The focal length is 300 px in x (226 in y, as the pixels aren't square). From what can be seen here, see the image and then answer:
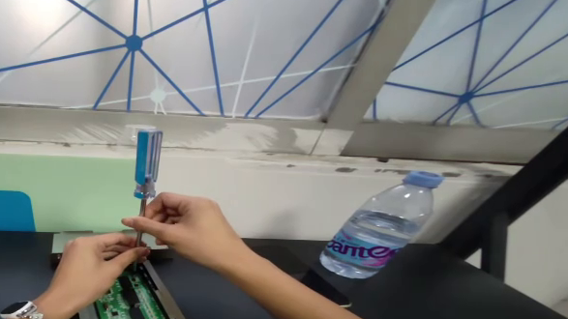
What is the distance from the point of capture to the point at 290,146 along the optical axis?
595mm

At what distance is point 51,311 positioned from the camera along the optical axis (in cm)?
18.1

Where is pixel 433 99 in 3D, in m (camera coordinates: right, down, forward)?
(0.214, -0.117, 0.744)

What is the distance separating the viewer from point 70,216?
0.39m

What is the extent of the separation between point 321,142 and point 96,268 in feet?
1.52

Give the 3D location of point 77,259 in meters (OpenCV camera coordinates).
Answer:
(-0.177, 0.118, 0.231)

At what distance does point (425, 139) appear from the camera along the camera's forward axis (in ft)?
2.55

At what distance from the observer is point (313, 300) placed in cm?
26.5

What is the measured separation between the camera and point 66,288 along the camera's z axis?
0.20m

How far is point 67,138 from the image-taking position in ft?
1.36

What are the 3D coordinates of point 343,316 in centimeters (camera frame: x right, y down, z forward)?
(5.1, 16.1, 26.3)

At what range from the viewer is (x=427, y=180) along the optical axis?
46.8 centimetres

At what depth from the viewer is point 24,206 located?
0.36 metres
